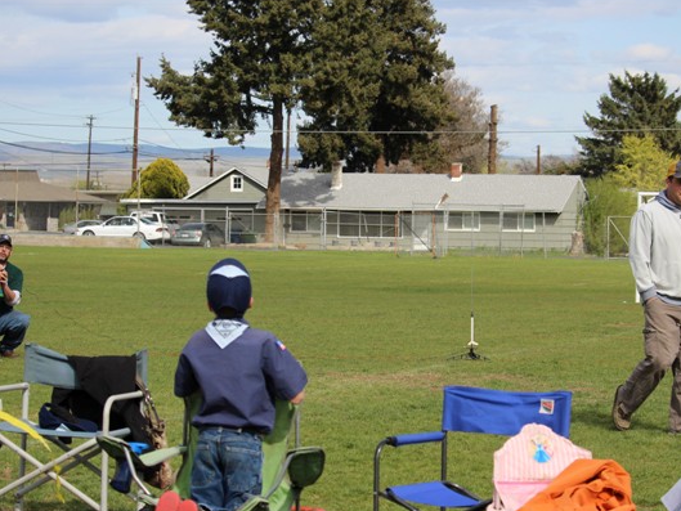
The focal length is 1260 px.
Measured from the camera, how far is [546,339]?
17.6m

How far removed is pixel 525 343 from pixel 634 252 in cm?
759

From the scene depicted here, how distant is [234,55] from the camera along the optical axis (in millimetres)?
64755

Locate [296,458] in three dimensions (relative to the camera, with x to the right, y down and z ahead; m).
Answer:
(-0.19, 0.88, 5.44)

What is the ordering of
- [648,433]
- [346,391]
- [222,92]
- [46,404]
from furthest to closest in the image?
[222,92]
[346,391]
[648,433]
[46,404]

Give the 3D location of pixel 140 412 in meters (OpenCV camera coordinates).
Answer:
(-1.10, 0.87, 6.96)

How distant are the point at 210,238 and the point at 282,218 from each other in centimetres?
886

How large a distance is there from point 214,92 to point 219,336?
59062 mm

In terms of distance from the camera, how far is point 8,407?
1057 centimetres

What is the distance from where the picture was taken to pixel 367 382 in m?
12.9

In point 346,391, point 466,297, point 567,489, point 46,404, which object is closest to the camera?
point 567,489

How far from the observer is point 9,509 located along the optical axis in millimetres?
7334

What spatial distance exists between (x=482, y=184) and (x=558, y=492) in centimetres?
6960

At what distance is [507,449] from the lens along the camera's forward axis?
5.68 meters

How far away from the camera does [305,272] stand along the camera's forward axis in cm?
3669

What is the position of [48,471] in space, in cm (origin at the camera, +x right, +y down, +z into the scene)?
(-153, 113, 658)

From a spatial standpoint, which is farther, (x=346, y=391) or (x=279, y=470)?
(x=346, y=391)

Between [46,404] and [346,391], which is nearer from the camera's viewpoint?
[46,404]

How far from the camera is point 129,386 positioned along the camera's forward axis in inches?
280

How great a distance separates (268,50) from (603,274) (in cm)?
3211

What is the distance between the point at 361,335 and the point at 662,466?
9671 millimetres

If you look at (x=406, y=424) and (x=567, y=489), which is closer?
(x=567, y=489)

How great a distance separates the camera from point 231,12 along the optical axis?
6441 centimetres
